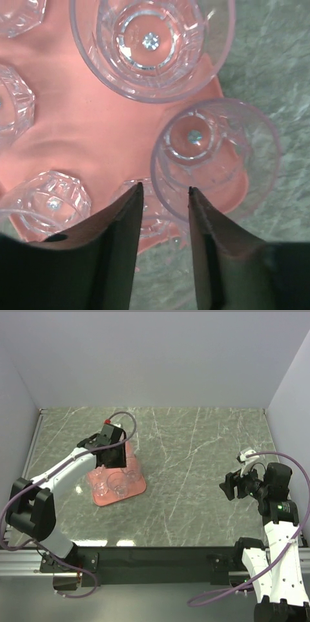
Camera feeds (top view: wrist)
How far are the fingers' ends from the tray @ <91, 132> in m?

0.114 metres

